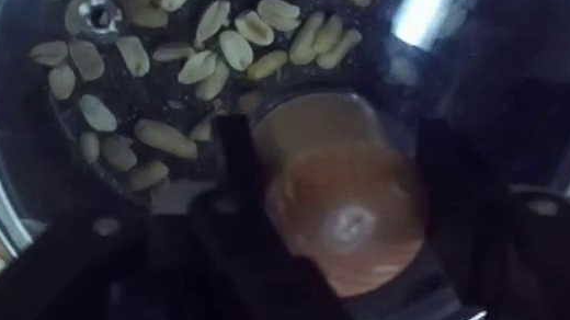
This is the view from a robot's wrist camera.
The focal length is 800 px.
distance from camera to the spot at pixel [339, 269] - 15.1 centimeters
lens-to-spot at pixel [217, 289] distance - 10.8 centimeters
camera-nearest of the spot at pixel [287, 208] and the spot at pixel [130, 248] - The spot at pixel [130, 248]
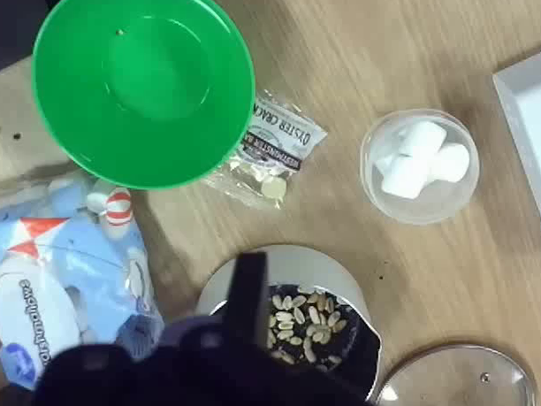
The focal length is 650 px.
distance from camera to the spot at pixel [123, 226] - 55.6 centimeters
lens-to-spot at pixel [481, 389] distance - 65.9 centimeters
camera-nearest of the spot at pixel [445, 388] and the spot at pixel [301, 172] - The spot at pixel [301, 172]
